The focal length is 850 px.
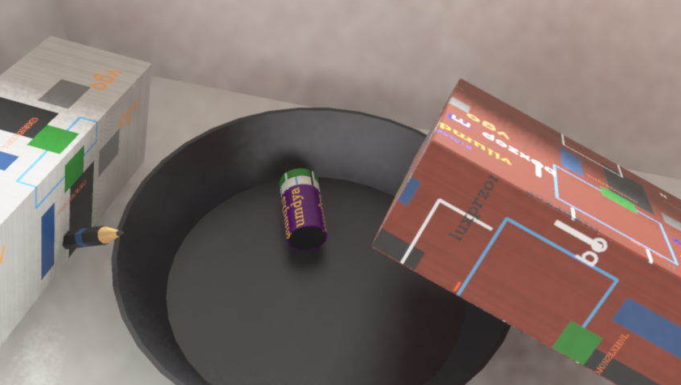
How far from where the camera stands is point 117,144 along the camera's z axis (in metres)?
0.538

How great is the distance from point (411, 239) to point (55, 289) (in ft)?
0.834

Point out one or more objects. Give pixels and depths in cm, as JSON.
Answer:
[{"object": "pan", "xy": [272, 297], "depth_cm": 52.7}, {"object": "battery", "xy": [303, 209], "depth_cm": 54.2}]

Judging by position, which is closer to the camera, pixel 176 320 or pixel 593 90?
pixel 176 320

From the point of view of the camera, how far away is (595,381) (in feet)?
1.651

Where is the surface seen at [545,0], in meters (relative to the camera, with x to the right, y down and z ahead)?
(0.129, -0.121, 0.539)

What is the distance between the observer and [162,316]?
0.506 metres

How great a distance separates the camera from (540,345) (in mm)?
518

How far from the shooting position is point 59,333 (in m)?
0.506

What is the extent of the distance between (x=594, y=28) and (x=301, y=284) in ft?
0.813

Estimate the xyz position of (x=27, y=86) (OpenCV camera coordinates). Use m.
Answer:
(-0.186, -0.063, 0.508)

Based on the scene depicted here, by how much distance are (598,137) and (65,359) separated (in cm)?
38.6

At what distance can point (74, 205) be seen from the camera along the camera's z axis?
49.4 centimetres

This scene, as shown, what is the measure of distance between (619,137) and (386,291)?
0.686ft

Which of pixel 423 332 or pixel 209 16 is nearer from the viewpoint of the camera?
pixel 423 332

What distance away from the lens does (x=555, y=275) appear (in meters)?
0.377

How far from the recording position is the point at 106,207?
1.806 feet

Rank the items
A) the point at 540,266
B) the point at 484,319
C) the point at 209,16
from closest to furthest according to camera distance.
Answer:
the point at 540,266, the point at 484,319, the point at 209,16
